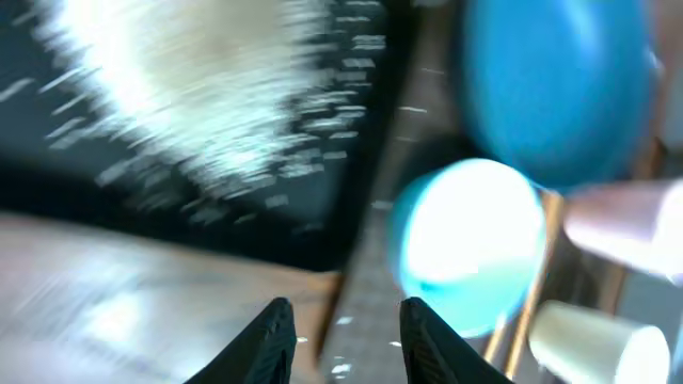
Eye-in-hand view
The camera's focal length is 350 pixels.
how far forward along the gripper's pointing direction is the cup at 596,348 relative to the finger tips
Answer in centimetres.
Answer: 12.6 cm or so.
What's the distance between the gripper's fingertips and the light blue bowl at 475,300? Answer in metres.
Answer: approx 0.200 m
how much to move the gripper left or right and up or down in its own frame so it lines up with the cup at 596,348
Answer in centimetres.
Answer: To center the cup at 596,348 on the tool axis, the gripper moves 20.7 cm right and 16.6 cm down.
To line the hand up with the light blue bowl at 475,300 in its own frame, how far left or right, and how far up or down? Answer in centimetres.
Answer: The gripper should go 10.0 cm right and 11.6 cm down.
